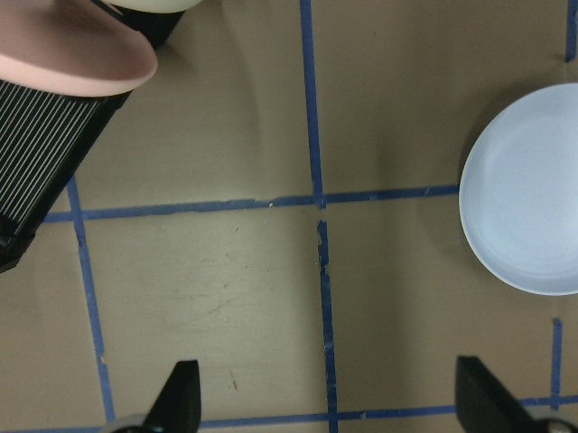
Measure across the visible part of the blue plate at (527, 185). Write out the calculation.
Physical size: about 18.0 cm
Edges: (518, 99), (518, 289)
Size in the image = 289 - 99 = 190 px
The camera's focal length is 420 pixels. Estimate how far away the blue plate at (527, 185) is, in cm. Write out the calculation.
Depth = focal length * physical size / size in the image = 420 * 18.0 / 190 = 39.8 cm
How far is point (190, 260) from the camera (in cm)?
42.3
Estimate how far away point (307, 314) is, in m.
0.43
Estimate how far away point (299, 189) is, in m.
0.41
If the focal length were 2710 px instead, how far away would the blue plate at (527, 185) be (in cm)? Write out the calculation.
Depth = focal length * physical size / size in the image = 2710 * 18.0 / 190 = 256.7 cm
